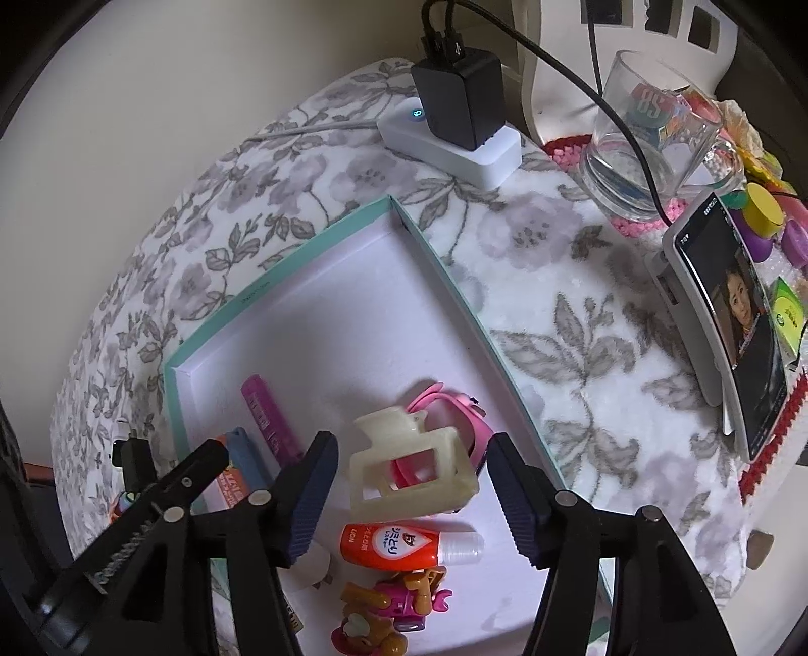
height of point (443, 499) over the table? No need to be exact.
Its height is 5 cm.
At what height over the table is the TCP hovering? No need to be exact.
The tips are 4 cm up.
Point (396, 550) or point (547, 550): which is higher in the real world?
It's point (547, 550).
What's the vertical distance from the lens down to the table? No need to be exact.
It's 17 cm up.
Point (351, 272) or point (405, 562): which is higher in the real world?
It's point (405, 562).
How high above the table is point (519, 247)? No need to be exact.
It's 0 cm up.
